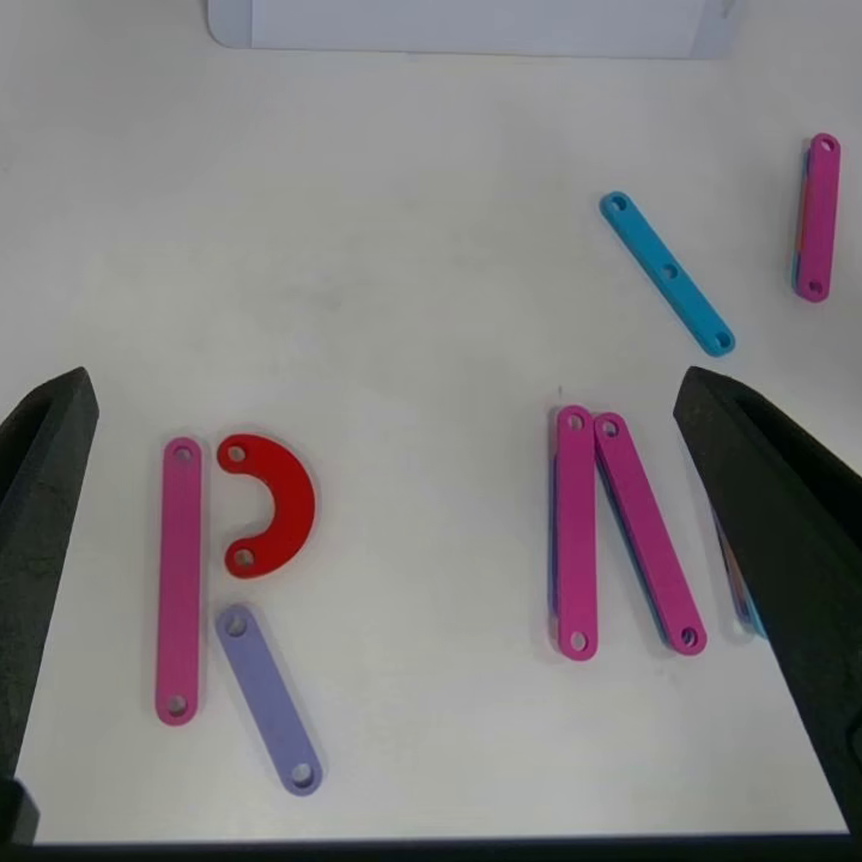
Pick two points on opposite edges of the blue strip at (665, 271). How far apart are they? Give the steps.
True size ≈ 11.8 cm
Endpoints: (608, 195), (726, 352)
Size in pixels = sqrt((726 - 608)^2 + (352 - 195)^2) = 196 px
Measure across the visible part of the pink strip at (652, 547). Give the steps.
True size ≈ 13.0 cm
Endpoints: (603, 414), (692, 653)
Size in pixels = sqrt((692 - 603)^2 + (653 - 414)^2) = 255 px
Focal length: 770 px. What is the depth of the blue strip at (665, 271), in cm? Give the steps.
Distance from the camera = focal length * true size / size in pixels = 770 * 11.8 / 196 = 46.4 cm
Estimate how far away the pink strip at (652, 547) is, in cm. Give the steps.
Distance from the camera = focal length * true size / size in pixels = 770 * 13.0 / 255 = 39.3 cm
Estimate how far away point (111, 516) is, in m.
0.359
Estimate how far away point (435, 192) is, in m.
0.451
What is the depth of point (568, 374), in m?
0.430
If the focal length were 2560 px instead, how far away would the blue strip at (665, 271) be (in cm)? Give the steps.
Distance from the camera = focal length * true size / size in pixels = 2560 * 11.8 / 196 = 154.1 cm
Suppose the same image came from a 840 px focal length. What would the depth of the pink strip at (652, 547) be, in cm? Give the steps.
Distance from the camera = focal length * true size / size in pixels = 840 * 13.0 / 255 = 42.8 cm
